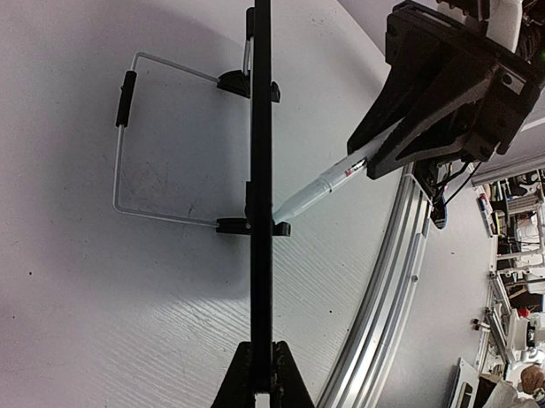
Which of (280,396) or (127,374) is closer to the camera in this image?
(280,396)

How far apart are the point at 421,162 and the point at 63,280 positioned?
577 millimetres

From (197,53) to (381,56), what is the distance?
1.503 ft

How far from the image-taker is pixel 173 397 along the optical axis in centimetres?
21.7

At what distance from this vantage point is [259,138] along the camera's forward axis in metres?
0.08

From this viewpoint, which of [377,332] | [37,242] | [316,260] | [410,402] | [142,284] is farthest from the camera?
[410,402]

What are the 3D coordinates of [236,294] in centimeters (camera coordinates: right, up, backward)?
(-3.4, -8.6, -27.6)

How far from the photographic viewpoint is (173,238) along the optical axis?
0.829 ft

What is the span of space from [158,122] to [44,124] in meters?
0.11

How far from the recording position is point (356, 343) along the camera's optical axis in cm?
34.5

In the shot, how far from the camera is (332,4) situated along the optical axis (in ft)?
1.71

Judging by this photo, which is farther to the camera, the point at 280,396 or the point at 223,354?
the point at 223,354

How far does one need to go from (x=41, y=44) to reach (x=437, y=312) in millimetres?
700

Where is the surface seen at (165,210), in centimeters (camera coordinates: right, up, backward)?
(-9.4, -0.6, -25.4)

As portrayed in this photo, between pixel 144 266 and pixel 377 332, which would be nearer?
pixel 144 266

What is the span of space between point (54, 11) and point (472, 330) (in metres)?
0.96

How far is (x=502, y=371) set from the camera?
0.77m

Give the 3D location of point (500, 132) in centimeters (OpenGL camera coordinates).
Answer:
(13.7, 4.2, -14.1)

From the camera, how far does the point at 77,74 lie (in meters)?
0.22

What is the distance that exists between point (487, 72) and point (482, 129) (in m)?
0.05

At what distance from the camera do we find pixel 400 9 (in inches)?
5.67

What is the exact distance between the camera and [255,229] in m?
0.08

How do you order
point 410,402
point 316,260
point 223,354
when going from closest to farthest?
point 223,354 < point 316,260 < point 410,402
